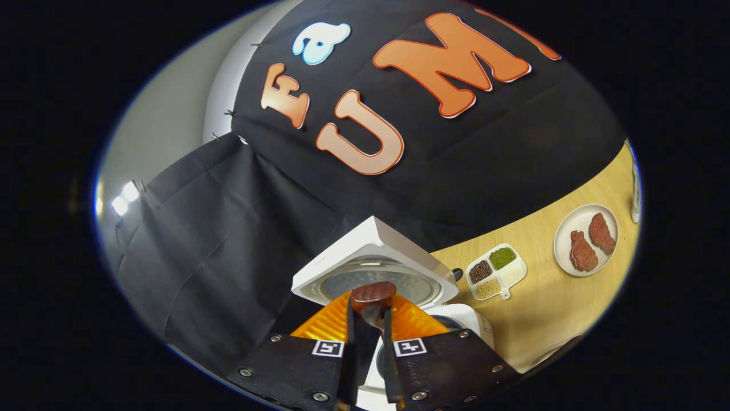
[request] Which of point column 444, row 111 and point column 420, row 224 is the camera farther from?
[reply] point column 420, row 224
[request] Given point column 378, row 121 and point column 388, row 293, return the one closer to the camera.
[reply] point column 388, row 293
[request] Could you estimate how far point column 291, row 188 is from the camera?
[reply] 91.6 centimeters
